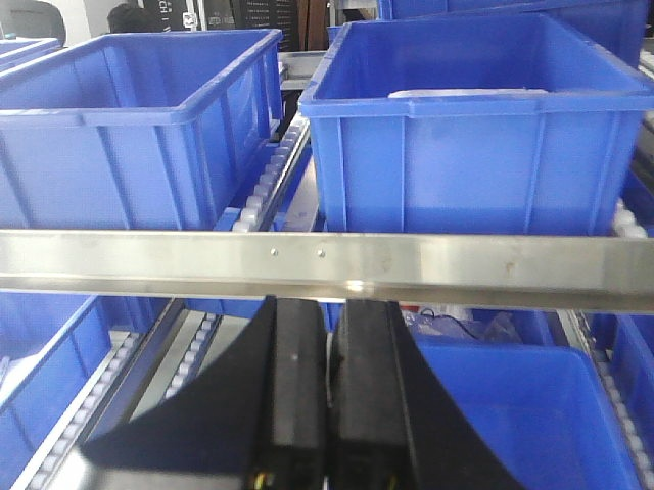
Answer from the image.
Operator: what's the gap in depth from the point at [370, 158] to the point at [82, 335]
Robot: Approximately 47.4 centimeters.
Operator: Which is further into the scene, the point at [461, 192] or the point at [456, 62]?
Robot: The point at [456, 62] is the farther one.
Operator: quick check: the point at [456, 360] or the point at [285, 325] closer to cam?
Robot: The point at [285, 325], it seems.
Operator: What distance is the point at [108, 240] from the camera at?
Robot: Depth: 64.9 centimeters.
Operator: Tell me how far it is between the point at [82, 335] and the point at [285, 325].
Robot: I'd say 105.7 centimeters.
